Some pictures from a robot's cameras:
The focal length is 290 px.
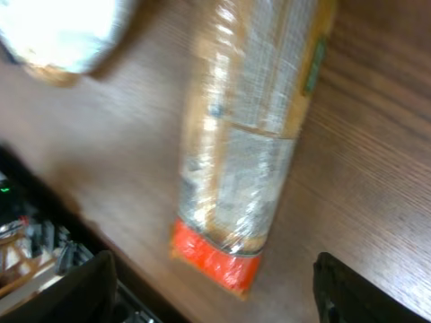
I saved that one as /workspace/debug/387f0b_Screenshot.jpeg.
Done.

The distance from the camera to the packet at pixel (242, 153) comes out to 17.7 centimeters.
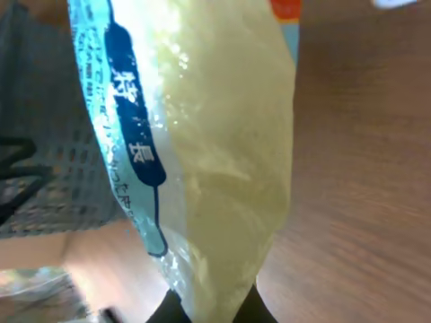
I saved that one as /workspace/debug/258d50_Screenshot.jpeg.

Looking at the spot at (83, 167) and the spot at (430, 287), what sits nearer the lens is the spot at (430, 287).
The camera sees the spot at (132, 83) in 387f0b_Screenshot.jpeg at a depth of 25.9 centimeters.
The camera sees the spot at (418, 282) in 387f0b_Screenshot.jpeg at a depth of 18.6 centimeters.
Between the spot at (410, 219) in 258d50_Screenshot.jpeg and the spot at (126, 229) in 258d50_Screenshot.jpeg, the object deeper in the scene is the spot at (126, 229) in 258d50_Screenshot.jpeg.
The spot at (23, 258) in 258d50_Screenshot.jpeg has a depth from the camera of 80.7 centimeters.
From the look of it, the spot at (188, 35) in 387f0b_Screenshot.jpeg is 21.2 centimeters from the camera.
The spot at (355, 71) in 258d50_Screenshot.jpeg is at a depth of 32.8 centimeters.
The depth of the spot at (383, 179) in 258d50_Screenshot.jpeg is 29.0 centimeters.
